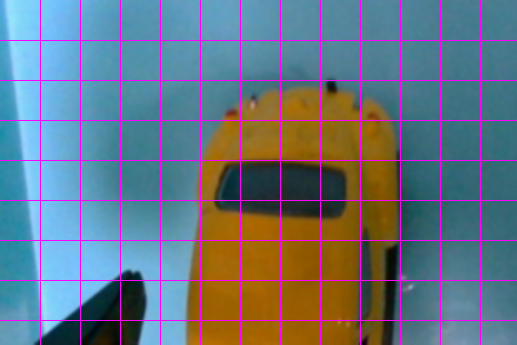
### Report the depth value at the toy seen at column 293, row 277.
Looking through the camera, the toy seen at column 293, row 277 is about 0.092 meters away.

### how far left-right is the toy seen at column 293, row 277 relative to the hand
To be in line with the toy seen at column 293, row 277, the fingertips should slide 0.009 meters left.

